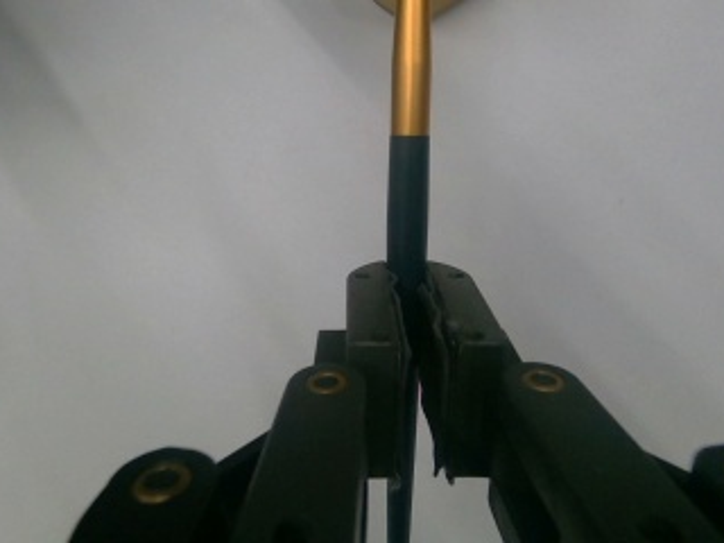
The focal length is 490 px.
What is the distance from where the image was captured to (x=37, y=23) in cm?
24.1

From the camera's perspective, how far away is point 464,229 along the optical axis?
0.196 m

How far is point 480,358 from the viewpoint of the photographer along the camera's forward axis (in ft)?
0.227

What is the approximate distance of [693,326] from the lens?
178mm

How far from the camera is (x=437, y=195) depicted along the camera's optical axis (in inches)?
7.89

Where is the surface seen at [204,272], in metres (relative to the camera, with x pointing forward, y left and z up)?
(0.201, 0.064, 0.000)

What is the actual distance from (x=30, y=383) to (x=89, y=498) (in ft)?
0.171

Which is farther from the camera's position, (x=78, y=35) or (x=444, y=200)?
(x=78, y=35)

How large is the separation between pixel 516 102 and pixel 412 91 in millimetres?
147

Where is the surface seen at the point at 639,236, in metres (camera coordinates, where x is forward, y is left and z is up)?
(0.189, -0.107, 0.014)

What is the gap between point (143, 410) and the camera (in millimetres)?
189

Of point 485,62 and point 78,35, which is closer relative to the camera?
point 485,62

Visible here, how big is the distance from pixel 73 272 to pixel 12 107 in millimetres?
92

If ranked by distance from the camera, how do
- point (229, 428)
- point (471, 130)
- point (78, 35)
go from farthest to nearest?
1. point (78, 35)
2. point (471, 130)
3. point (229, 428)

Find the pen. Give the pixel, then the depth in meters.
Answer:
[410, 136], 0.079 meters

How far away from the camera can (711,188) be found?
0.191 m

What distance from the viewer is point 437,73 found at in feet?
0.704

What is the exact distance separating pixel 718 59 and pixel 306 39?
177mm
